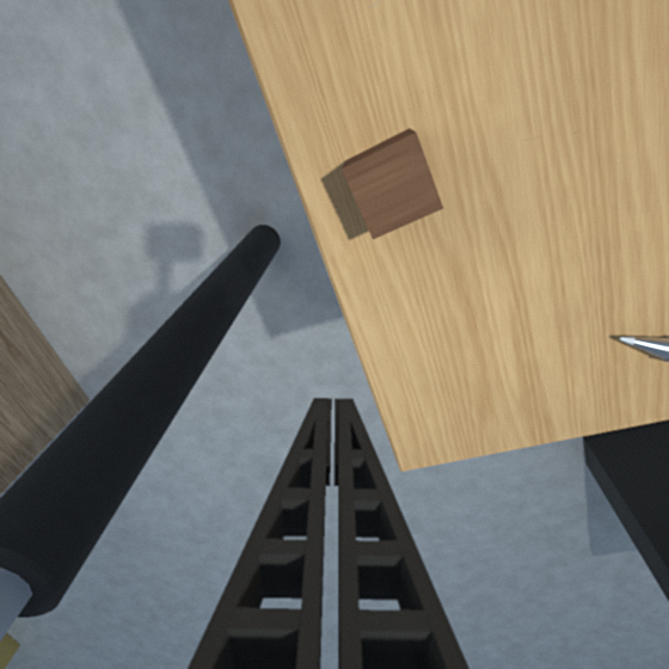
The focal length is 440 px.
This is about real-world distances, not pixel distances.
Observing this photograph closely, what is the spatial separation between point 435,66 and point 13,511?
42.1cm

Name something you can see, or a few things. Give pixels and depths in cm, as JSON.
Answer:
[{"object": "block", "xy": [392, 183], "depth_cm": 17.0}]

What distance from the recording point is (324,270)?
47.91 inches

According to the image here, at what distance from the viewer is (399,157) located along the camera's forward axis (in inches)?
6.53

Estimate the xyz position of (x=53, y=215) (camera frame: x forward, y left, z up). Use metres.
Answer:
(1.198, 0.771, 0.326)

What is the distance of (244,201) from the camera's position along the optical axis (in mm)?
1143

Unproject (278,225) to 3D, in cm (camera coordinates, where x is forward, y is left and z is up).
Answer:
(116.6, 14.8, 29.2)

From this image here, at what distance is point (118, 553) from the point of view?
1880 millimetres

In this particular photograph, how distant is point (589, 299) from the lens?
219 millimetres

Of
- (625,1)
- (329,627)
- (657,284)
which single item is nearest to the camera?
(625,1)

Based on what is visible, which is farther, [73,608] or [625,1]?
[73,608]

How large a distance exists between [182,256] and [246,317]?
0.814 ft

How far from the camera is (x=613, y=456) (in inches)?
51.67

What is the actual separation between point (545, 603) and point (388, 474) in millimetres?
978

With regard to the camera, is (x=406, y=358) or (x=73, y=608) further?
(x=73, y=608)

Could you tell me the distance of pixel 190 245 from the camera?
1210mm

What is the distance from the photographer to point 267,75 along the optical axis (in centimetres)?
18.3

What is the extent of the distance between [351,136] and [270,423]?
1.370m
